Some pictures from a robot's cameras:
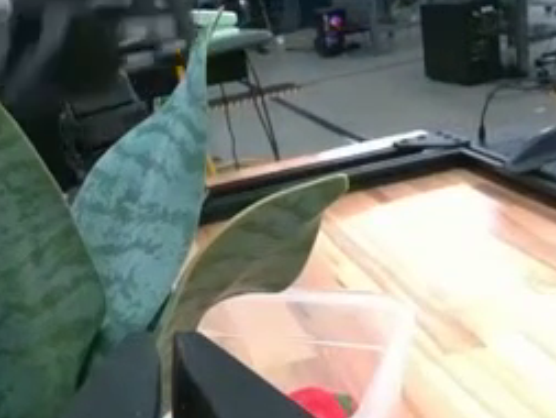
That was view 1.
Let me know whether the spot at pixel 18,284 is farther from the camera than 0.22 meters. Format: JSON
{"answer": false}
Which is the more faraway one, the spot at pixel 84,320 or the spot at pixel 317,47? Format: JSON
{"answer": "spot at pixel 317,47"}
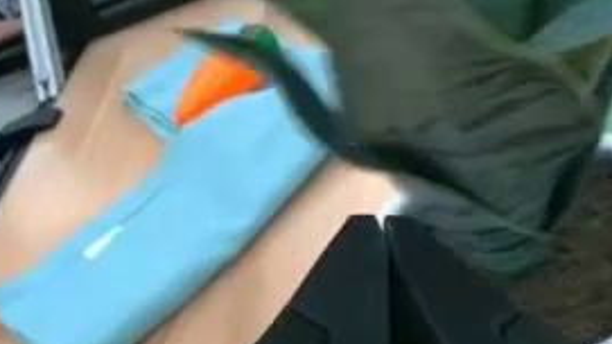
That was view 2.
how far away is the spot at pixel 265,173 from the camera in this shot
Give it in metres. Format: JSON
{"answer_m": 0.40}
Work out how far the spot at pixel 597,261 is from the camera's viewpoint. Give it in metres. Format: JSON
{"answer_m": 0.19}
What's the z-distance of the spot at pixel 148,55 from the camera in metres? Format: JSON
{"answer_m": 0.65}
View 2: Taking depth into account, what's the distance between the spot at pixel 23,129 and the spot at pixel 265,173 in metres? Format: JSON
{"answer_m": 0.29}
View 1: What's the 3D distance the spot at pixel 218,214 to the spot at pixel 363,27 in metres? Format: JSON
{"answer_m": 4.29}
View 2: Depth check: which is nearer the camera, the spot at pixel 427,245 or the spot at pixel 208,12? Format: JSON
{"answer": "spot at pixel 427,245"}
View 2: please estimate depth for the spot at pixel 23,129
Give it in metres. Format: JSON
{"answer_m": 0.60}
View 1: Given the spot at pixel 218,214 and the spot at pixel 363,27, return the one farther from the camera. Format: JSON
{"answer": "spot at pixel 363,27"}
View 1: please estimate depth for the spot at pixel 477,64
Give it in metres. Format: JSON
{"answer_m": 4.57}
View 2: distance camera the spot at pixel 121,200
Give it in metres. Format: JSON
{"answer_m": 0.45}
